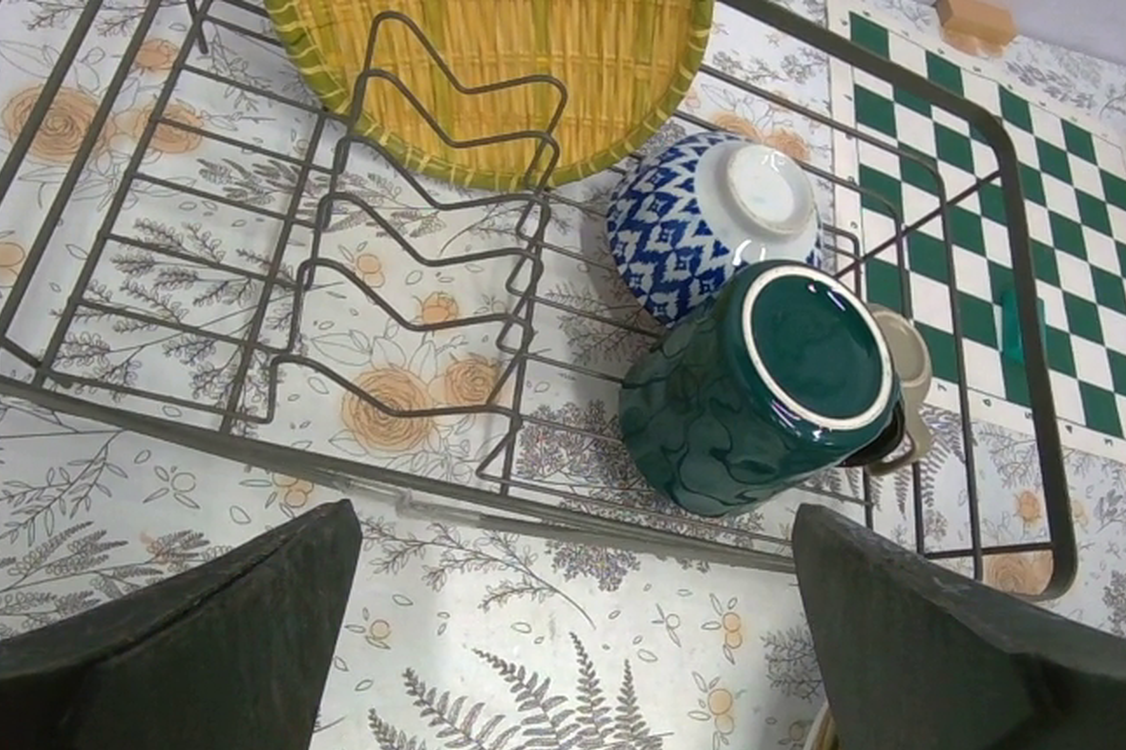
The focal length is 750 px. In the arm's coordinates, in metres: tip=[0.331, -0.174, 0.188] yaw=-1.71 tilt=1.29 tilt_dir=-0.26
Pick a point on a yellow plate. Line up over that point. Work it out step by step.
Yellow plate: at (621, 47)
Going straight down, the gripper lands at: (406, 629)
Error right in the picture: about 0.051 m
Error up in the picture: about 0.229 m
Picture right, in the arm's axes = (cos(yaw), sin(yaw)) = (cos(-1.71), sin(-1.71)) = (-0.139, -0.990)
Picture up, in the arm's axes = (-sin(yaw), cos(yaw)) = (0.990, -0.139)
Move = error right * picture right + error up * picture up = 0.051 * (-0.139, -0.990) + 0.229 * (0.990, -0.139) = (0.220, -0.082) m
Goal = tip + move = (0.331, -0.174) + (0.220, -0.082) = (0.551, -0.256) m
Length of the move = sqrt(0.220^2 + (-0.082)^2) = 0.235 m
Lined up already (within 0.02 m)? 0.235 >= 0.02, so no
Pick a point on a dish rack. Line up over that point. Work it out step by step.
Dish rack: at (14, 347)
Going straight down, the gripper lands at: (406, 629)
Error right in the picture: about -0.144 m
Error up in the picture: about 0.078 m
Picture right, in the arm's axes = (cos(yaw), sin(yaw)) = (cos(-1.71), sin(-1.71)) = (-0.139, -0.990)
Picture up, in the arm's axes = (-sin(yaw), cos(yaw)) = (0.990, -0.139)
Move = error right * picture right + error up * picture up = -0.144 * (-0.139, -0.990) + 0.078 * (0.990, -0.139) = (0.097, 0.132) m
Goal = tip + move = (0.331, -0.174) + (0.097, 0.132) = (0.428, -0.042) m
Length of the move = sqrt(0.097^2 + 0.132^2) = 0.164 m
Lined up already (within 0.02 m)? 0.164 >= 0.02, so no
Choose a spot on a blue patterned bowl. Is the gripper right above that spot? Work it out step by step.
Blue patterned bowl: at (713, 210)
Going straight down, the gripper lands at: (406, 629)
Error right in the picture: about 0.109 m
Error up in the picture: about 0.182 m
Picture right, in the arm's axes = (cos(yaw), sin(yaw)) = (cos(-1.71), sin(-1.71)) = (-0.139, -0.990)
Picture up, in the arm's axes = (-sin(yaw), cos(yaw)) = (0.990, -0.139)
Move = error right * picture right + error up * picture up = 0.109 * (-0.139, -0.990) + 0.182 * (0.990, -0.139) = (0.165, -0.133) m
Goal = tip + move = (0.331, -0.174) + (0.165, -0.133) = (0.496, -0.307) m
Length of the move = sqrt(0.165^2 + (-0.133)^2) = 0.212 m
Lined up (within 0.02 m)? 0.212 >= 0.02, so no
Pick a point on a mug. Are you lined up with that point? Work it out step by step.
Mug: at (759, 396)
Going straight down, the gripper lands at: (406, 629)
Error right in the picture: about 0.099 m
Error up in the picture: about 0.072 m
Picture right, in the arm's axes = (cos(yaw), sin(yaw)) = (cos(-1.71), sin(-1.71)) = (-0.139, -0.990)
Picture up, in the arm's axes = (-sin(yaw), cos(yaw)) = (0.990, -0.139)
Move = error right * picture right + error up * picture up = 0.099 * (-0.139, -0.990) + 0.072 * (0.990, -0.139) = (0.058, -0.108) m
Goal = tip + move = (0.331, -0.174) + (0.058, -0.108) = (0.389, -0.282) m
Length of the move = sqrt(0.058^2 + (-0.108)^2) = 0.123 m
Lined up (within 0.02 m)? 0.123 >= 0.02, so no
